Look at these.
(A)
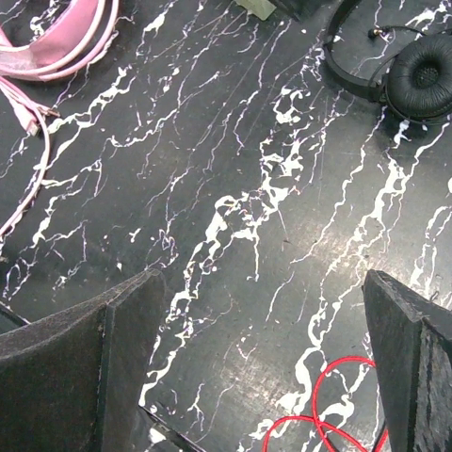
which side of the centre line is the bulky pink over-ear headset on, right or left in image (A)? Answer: left
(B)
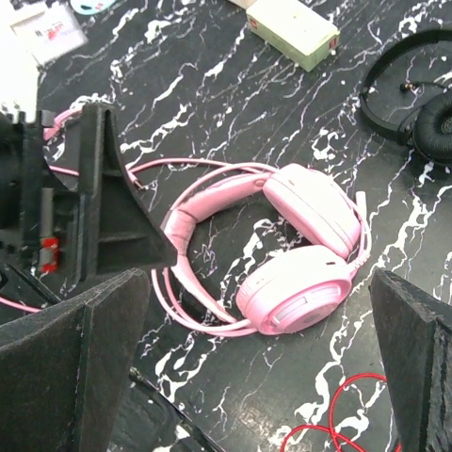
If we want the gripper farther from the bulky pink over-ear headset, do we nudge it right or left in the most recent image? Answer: left
